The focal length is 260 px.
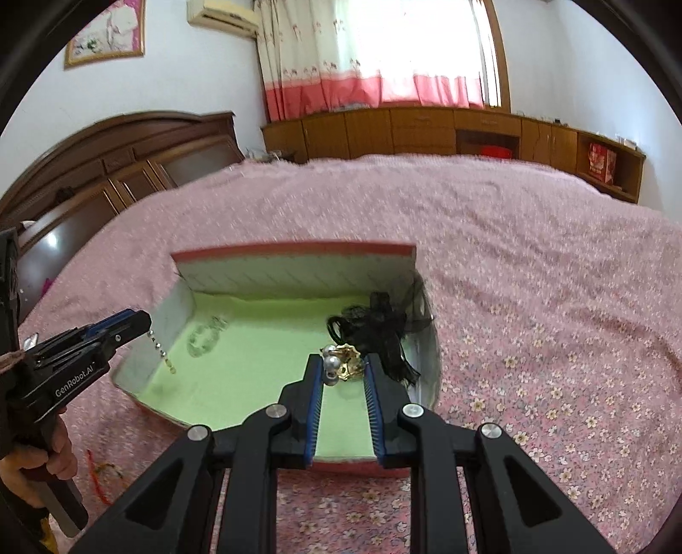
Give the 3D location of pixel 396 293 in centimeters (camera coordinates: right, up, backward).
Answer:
(4.6, 0.2, -22.2)

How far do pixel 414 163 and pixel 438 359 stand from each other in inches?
38.30

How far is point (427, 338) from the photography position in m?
0.189

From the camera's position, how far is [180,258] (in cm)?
25.8

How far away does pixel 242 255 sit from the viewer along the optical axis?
0.243 meters

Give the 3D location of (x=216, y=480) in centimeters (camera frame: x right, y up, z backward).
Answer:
(-3.6, -5.3, -5.6)

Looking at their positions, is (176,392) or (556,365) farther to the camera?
(176,392)

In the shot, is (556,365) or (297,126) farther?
(297,126)

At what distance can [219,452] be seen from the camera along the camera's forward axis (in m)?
0.060

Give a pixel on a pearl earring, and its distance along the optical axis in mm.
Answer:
(341,365), 119 mm

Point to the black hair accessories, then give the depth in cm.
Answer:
[380,333], 19.4 cm

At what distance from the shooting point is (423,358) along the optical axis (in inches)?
7.66

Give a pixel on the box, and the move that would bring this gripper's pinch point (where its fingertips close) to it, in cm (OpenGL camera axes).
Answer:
(273,375), offset (-6.2, -3.4, -9.1)

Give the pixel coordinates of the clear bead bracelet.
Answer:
(206,335)

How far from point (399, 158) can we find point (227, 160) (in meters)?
1.124

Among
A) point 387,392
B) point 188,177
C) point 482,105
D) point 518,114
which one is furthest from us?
point 482,105

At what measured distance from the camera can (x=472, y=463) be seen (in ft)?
0.195

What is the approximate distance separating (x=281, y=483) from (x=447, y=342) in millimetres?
176

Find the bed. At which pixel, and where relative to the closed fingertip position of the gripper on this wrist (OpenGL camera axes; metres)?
(533, 298), offset (0.207, 0.034, -0.102)

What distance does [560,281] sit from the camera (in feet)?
0.781

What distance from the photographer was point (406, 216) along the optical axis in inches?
16.04

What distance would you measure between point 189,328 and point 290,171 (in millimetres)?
1017
